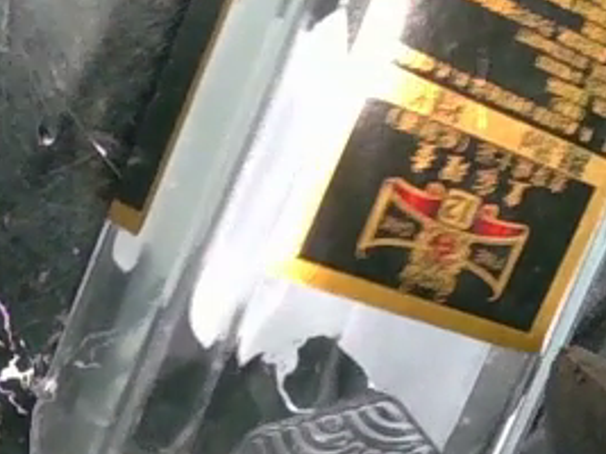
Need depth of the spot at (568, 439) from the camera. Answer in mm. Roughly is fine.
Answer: 142
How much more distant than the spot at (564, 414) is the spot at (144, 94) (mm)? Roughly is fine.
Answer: 37
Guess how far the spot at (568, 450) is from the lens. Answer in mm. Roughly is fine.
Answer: 142
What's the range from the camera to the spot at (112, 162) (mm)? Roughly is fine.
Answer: 183
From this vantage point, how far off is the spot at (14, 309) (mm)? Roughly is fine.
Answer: 186
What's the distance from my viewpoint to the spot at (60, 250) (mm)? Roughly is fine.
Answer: 185
